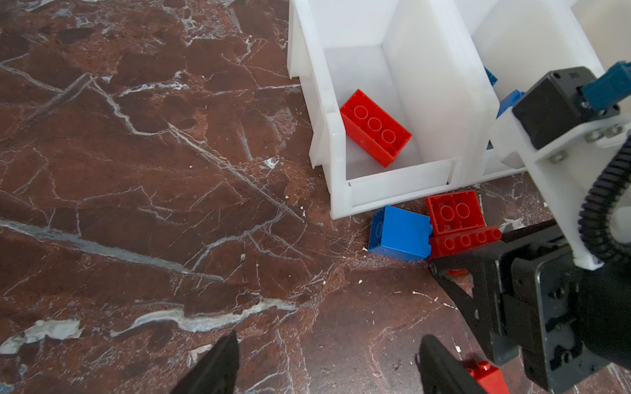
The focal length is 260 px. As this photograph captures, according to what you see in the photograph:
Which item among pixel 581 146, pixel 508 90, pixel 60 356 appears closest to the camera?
pixel 581 146

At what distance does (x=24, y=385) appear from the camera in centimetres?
17.2

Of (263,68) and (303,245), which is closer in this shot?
(303,245)

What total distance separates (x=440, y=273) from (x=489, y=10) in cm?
27.4

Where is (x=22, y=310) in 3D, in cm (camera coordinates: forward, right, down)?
(18.3, -19.6, 7.1)

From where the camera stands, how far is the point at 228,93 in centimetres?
24.9

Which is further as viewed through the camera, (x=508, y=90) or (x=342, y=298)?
(x=508, y=90)

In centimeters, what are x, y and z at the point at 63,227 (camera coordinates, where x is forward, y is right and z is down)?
(20.0, -18.4, 2.1)

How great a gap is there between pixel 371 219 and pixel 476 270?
0.10 metres

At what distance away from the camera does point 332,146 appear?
6.54 inches

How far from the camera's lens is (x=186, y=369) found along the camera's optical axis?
18.4 centimetres

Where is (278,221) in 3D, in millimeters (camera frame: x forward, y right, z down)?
(222, -31, 19)

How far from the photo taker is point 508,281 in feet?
0.45

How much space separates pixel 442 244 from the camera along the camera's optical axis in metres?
0.21

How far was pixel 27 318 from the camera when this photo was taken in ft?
0.60

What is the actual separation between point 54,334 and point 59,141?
135 millimetres

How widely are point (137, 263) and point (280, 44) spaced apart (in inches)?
8.98

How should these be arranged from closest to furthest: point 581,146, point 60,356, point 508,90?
1. point 581,146
2. point 60,356
3. point 508,90

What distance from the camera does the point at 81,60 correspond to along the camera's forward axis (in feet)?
0.79

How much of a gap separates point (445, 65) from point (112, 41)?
0.961 ft

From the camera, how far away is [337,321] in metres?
0.20

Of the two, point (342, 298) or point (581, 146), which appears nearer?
point (581, 146)

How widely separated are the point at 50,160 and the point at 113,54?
0.10 metres
